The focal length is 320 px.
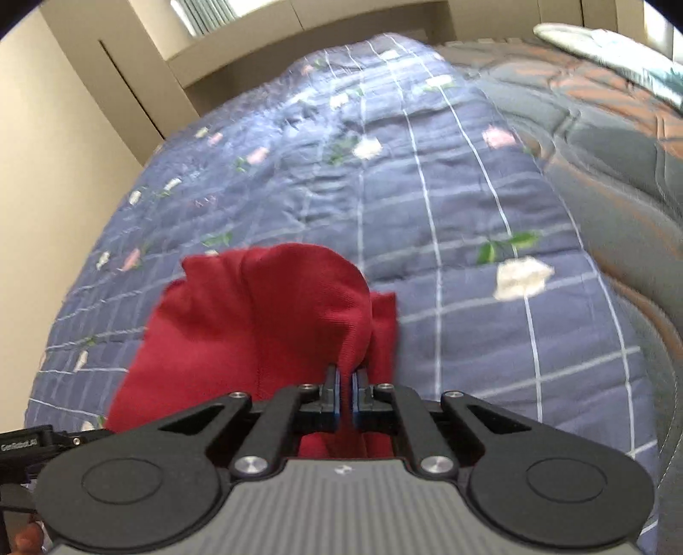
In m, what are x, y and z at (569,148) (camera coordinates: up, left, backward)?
(0.208, -0.311, -0.322)

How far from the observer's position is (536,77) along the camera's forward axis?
1.539 ft

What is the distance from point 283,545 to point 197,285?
0.767 ft

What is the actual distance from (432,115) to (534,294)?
31.1cm

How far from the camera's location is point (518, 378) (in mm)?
175

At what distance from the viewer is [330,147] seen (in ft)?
1.348

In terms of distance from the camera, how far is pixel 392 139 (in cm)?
37.8

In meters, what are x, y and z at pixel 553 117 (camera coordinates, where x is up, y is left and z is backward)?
(0.293, -0.337, -0.371)

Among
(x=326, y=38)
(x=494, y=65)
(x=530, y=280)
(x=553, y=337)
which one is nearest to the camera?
(x=553, y=337)

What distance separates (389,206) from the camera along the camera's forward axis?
0.980ft

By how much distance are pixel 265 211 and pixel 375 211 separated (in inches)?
5.80

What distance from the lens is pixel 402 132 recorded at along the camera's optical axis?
379 millimetres

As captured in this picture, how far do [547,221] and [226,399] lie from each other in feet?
0.903

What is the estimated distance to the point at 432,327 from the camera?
0.714ft

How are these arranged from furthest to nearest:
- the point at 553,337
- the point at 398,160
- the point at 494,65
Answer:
the point at 494,65
the point at 398,160
the point at 553,337

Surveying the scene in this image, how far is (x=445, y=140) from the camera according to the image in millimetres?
336

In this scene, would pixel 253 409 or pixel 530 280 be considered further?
pixel 530 280

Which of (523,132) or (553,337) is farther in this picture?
(523,132)

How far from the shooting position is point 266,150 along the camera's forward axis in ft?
1.671

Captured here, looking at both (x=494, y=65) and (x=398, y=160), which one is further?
(x=494, y=65)

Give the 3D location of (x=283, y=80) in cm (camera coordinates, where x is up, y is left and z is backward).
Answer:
(68.2, 19.4, -81.3)

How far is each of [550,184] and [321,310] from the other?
0.845 feet

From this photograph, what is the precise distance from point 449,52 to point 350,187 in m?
0.713
